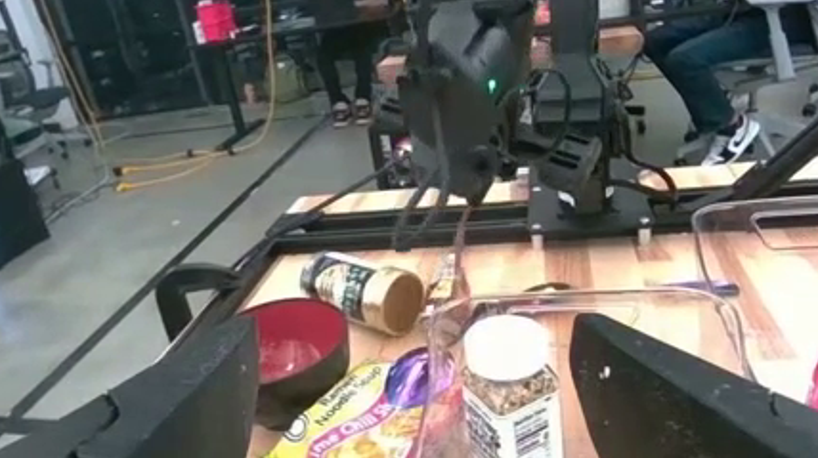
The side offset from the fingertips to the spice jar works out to 6.8 centimetres right.
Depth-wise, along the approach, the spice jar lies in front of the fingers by 18.7 centimetres.
